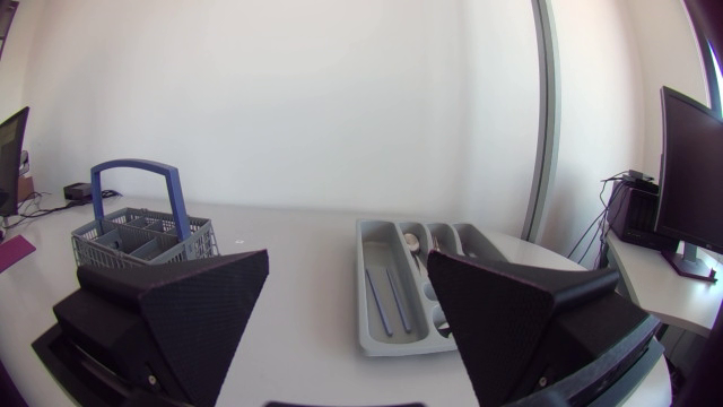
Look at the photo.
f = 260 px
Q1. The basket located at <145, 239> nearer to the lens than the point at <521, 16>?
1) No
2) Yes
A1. 2

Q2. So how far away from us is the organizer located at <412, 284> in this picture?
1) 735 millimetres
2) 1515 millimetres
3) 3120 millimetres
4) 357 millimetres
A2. 4

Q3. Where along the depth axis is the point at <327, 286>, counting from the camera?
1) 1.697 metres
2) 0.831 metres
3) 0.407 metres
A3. 3

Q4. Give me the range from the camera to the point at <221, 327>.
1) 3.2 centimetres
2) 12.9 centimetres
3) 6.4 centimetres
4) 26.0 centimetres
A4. 3

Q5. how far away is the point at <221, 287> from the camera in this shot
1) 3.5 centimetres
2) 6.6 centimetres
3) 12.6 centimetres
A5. 2

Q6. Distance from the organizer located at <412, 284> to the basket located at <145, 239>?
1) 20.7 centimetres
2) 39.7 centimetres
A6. 2

